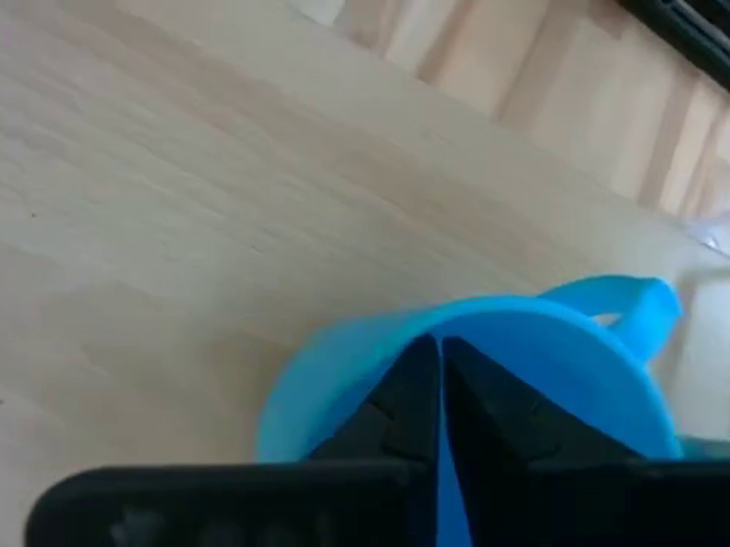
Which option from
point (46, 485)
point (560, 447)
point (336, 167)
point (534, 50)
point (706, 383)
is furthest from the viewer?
point (534, 50)

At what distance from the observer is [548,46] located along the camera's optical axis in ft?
1.292

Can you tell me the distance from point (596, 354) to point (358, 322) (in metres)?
0.087

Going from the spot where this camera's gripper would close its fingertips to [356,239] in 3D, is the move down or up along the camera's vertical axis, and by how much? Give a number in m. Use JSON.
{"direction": "up", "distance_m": 0.031}

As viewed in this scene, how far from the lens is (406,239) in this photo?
0.186 metres

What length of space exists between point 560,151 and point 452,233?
245mm

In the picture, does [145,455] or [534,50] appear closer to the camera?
[145,455]

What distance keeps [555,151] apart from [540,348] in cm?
32.1

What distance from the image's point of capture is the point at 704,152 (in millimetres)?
431

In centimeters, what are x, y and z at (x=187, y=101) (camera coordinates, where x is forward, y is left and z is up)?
(17.0, 5.9, 5.7)

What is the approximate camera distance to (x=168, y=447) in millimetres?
157

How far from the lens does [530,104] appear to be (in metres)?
0.384

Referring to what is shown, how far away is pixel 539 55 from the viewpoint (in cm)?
39.0

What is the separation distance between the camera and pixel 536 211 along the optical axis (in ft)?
0.666

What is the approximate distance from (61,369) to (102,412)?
0.056 feet

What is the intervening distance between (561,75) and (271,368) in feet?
1.165

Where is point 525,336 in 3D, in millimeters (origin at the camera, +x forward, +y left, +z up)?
(108, -36, -14)

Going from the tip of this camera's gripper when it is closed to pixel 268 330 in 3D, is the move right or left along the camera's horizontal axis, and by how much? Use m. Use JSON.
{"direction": "left", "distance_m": 0.051}

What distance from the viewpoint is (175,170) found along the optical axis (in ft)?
0.546

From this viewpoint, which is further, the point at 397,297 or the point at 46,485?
the point at 397,297

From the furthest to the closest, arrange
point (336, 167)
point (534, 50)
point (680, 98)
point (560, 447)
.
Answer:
point (680, 98), point (534, 50), point (336, 167), point (560, 447)

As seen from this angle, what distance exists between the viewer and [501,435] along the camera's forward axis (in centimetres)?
6.7

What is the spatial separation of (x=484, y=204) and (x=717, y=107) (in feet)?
1.303

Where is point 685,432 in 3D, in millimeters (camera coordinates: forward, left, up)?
(214, -146, -72)

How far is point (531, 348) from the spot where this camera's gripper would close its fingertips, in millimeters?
19

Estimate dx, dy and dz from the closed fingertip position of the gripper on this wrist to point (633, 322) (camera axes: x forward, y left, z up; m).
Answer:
(0.008, -0.046, 0.006)

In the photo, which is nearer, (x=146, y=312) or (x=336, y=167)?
(x=146, y=312)
